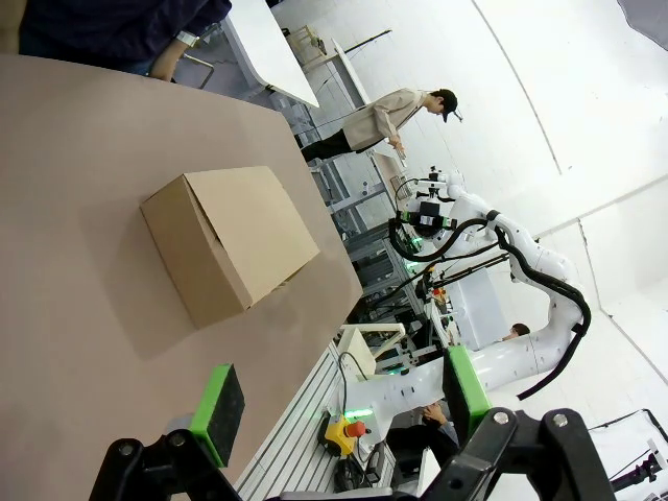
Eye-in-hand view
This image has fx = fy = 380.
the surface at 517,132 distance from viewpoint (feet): 12
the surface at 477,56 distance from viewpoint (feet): 12
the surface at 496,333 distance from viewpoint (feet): 8
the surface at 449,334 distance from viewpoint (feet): 9
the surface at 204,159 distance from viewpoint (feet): 2
